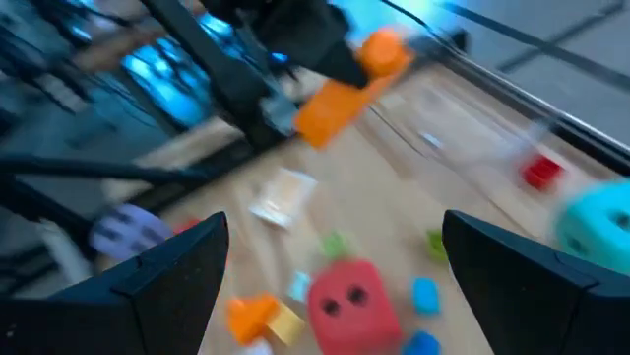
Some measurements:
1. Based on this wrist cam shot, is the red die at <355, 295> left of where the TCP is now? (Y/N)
N
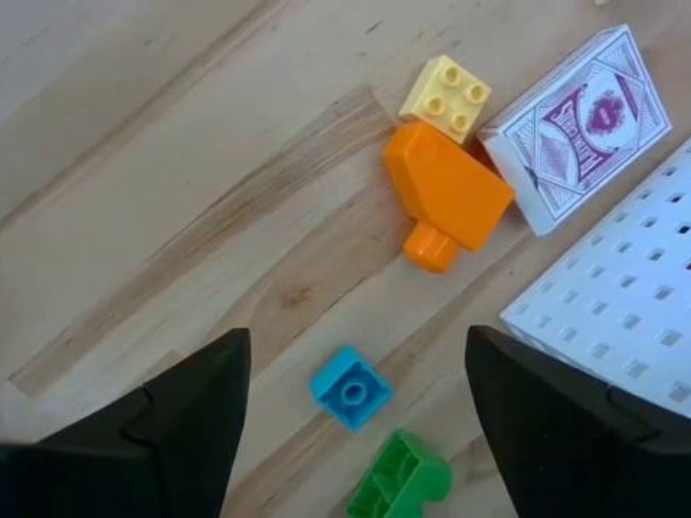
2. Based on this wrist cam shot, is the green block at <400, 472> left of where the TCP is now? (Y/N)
N
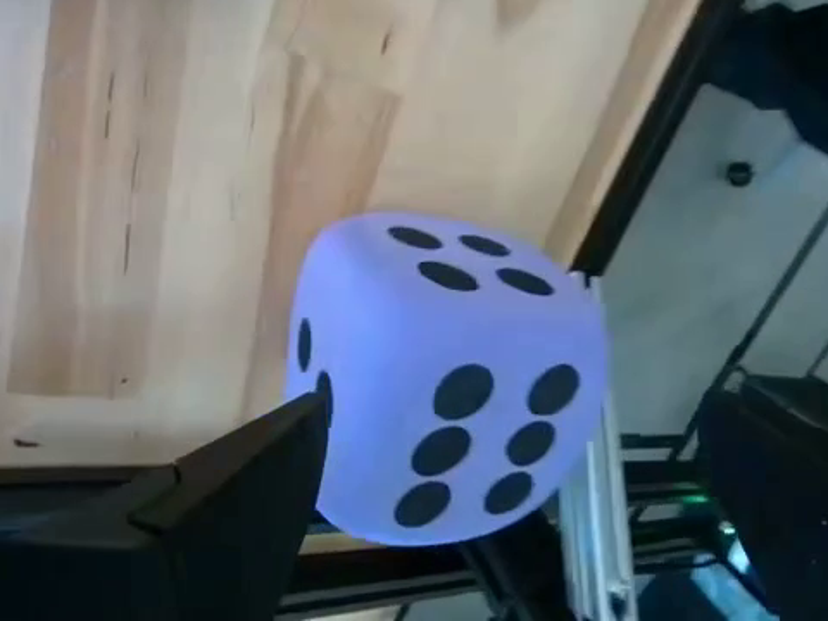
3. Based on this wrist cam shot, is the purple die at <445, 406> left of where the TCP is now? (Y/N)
Y
